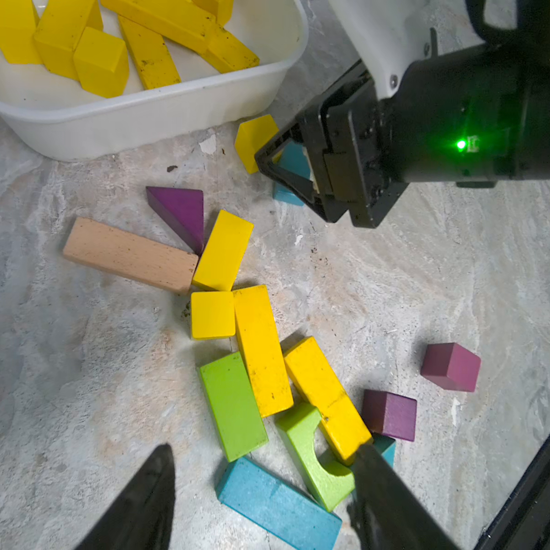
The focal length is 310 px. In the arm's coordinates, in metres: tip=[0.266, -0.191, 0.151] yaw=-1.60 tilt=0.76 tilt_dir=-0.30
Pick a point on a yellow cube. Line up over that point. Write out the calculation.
Yellow cube: pixel (5, 25)
Spot straight below the gripper: (221, 408)
Error right in the picture ≈ -0.162 m
Error up in the picture ≈ 0.246 m
Picture right, in the arm's axes = (cos(yaw), sin(yaw)) = (cos(-1.60), sin(-1.60)) = (-0.029, -1.000)
Picture up, in the arm's axes = (-sin(yaw), cos(yaw)) = (1.000, -0.029)
Move = error right × picture right + error up × picture up = -0.162 × (-0.029, -1.000) + 0.246 × (1.000, -0.029) = (0.251, 0.155) m
Goal = tip + move = (0.266, -0.191) + (0.251, 0.155) = (0.517, -0.036) m
Distance to move = √(0.251² + 0.155²) = 0.295 m
Lined up before the move (within 0.02 m)? 0.295 ≥ 0.02, so no
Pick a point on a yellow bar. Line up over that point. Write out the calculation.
Yellow bar: pixel (255, 321)
Spot straight below the gripper: (221, 408)
Error right in the picture ≈ 0.026 m
Error up in the picture ≈ 0.056 m
Picture right, in the arm's axes = (cos(yaw), sin(yaw)) = (cos(-1.60), sin(-1.60)) = (-0.029, -1.000)
Picture up, in the arm's axes = (-sin(yaw), cos(yaw)) = (1.000, -0.029)
Move = error right × picture right + error up × picture up = 0.026 × (-0.029, -1.000) + 0.056 × (1.000, -0.029) = (0.055, -0.028) m
Goal = tip + move = (0.266, -0.191) + (0.055, -0.028) = (0.321, -0.219) m
Distance to move = √(0.055² + (-0.028)²) = 0.062 m
Lined up before the move (within 0.02 m)? 0.062 ≥ 0.02, so no
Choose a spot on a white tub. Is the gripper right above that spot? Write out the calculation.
White tub: pixel (72, 124)
Spot straight below the gripper: (221, 408)
Error right in the picture ≈ -0.101 m
Error up in the picture ≈ 0.162 m
Picture right, in the arm's axes = (cos(yaw), sin(yaw)) = (cos(-1.60), sin(-1.60)) = (-0.029, -1.000)
Picture up, in the arm's axes = (-sin(yaw), cos(yaw)) = (1.000, -0.029)
Move = error right × picture right + error up × picture up = -0.101 × (-0.029, -1.000) + 0.162 × (1.000, -0.029) = (0.165, 0.096) m
Goal = tip + move = (0.266, -0.191) + (0.165, 0.096) = (0.431, -0.095) m
Distance to move = √(0.165² + 0.096²) = 0.191 m
Lined up (within 0.02 m)? 0.191 ≥ 0.02, so no
